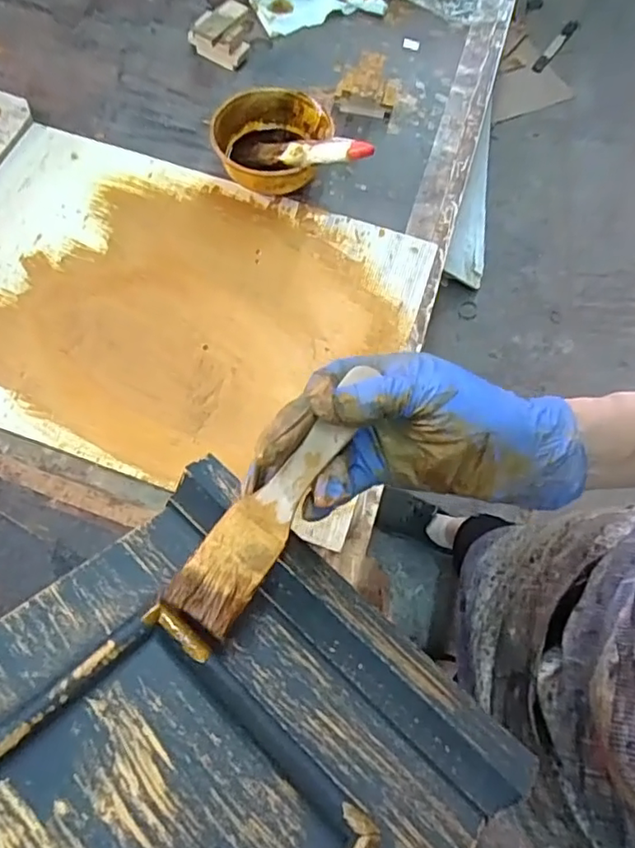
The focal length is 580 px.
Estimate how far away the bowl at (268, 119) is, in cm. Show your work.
Endpoints: (209, 132), (334, 132)
Physical size ≈ 12.5 cm
Size in pixels = 334 - 209 = 125 px
Distance = focal length · physical size / size in pixels = 580 · 12.5 / 125 = 58.0 cm
